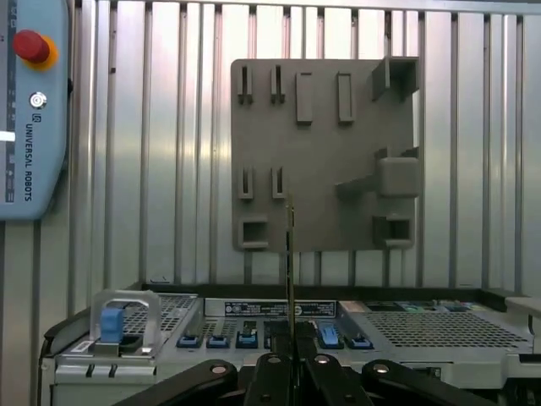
Question: Is it the point at 82,211 or the point at 138,348 that's closer to the camera?
Answer: The point at 138,348.

Question: How far away from the viewer does the point at 374,46 sit? (Unit: centimeters)
Answer: Roughly 38.7cm.

Question: What's the depth to the point at 340,294? (Unit: centimeters)
Answer: Roughly 36.6cm.

